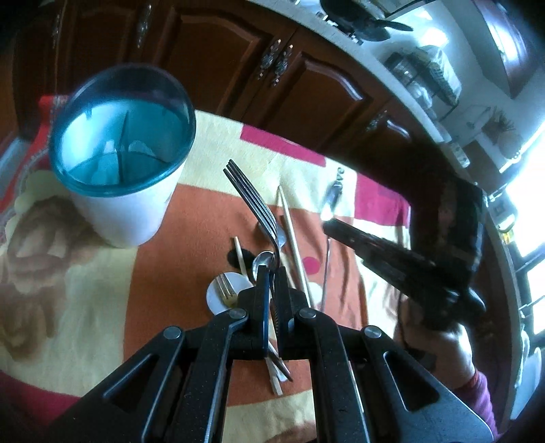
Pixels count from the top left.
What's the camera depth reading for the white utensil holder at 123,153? ~15.2 cm.
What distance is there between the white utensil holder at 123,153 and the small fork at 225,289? ~17.2 cm.
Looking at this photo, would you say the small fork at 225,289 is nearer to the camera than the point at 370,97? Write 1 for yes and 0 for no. 1
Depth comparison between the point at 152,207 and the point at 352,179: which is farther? The point at 352,179.
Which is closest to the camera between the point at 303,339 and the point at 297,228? The point at 303,339.
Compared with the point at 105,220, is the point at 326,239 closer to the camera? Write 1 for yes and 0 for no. 0
